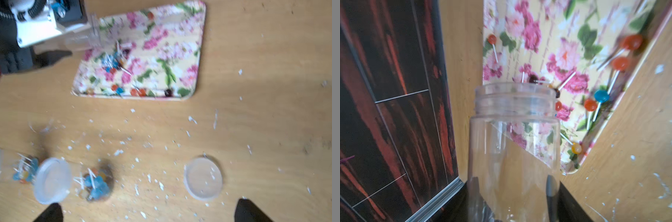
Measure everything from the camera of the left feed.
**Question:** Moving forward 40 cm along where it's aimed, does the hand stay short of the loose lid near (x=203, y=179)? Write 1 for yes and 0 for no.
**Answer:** 0

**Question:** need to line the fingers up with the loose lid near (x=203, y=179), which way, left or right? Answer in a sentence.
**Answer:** To bring the tool in line with the loose lid near (x=203, y=179), nudge it right.

